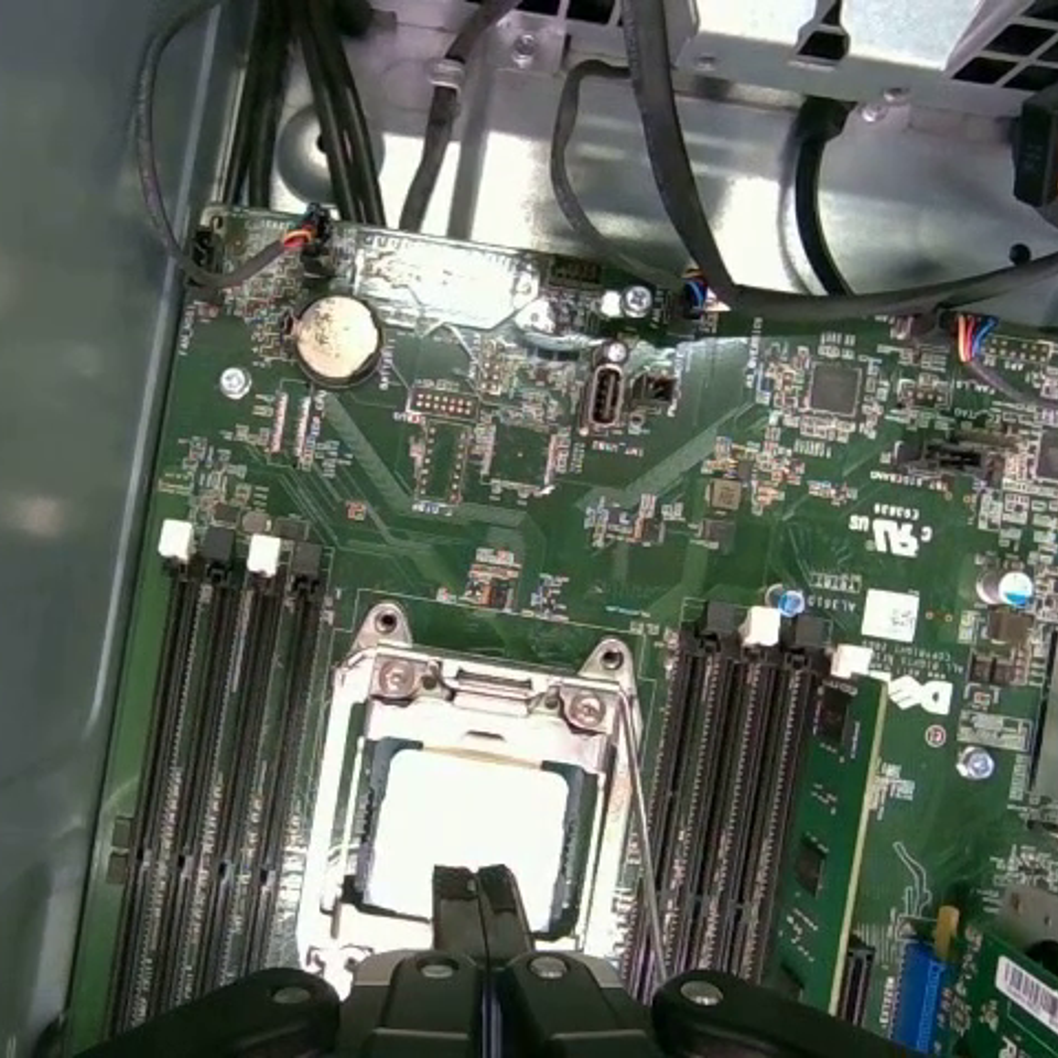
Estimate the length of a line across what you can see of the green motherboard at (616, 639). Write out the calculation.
True span ≈ 22.9 cm
Edges: (128, 639), (1056, 639)
Apparent span = 1056 - 128 = 928 px
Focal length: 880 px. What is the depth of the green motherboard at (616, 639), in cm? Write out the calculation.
Depth = focal length · true span / apparent span = 880 · 22.9 / 928 = 21.7 cm
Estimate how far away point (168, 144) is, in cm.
19.7
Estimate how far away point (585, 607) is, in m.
0.214
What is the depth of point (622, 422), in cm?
21.5
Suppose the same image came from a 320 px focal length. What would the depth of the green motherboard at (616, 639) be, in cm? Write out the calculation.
Depth = focal length · true span / apparent span = 320 · 22.9 / 928 = 7.9 cm
